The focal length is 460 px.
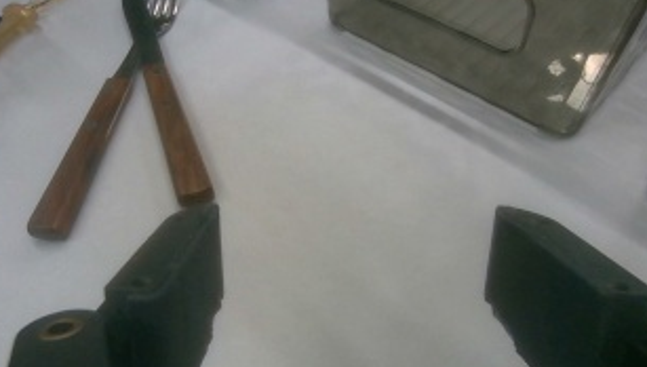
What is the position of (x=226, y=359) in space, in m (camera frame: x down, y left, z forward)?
(0.064, 0.035, 0.163)

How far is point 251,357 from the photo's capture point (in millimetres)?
163

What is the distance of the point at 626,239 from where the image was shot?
7.12 inches

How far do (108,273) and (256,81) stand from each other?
125 mm

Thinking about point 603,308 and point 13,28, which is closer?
point 603,308

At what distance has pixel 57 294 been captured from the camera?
7.19 inches

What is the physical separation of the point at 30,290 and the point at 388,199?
0.15m

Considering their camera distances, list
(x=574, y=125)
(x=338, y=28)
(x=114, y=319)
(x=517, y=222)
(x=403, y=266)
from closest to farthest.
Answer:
(x=114, y=319) < (x=517, y=222) < (x=403, y=266) < (x=574, y=125) < (x=338, y=28)

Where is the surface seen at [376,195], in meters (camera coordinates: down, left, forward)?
(0.005, -0.023, 0.202)

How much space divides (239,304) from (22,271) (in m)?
0.10

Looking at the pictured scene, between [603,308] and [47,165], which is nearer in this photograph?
[603,308]

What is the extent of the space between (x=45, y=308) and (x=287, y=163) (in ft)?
0.39

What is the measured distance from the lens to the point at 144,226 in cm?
19.9

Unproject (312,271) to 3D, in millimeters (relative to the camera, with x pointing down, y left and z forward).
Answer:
(35, 4, 182)

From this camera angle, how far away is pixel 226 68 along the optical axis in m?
0.26

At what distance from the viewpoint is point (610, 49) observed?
6.77 inches

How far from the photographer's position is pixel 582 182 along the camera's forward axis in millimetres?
198

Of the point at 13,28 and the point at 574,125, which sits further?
the point at 13,28

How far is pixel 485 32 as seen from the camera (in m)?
0.20

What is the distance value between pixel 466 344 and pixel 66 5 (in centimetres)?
32.3

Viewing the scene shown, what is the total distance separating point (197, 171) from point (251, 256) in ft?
0.15

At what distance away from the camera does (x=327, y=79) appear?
248mm

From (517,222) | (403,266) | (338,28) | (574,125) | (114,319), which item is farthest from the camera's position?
(338,28)
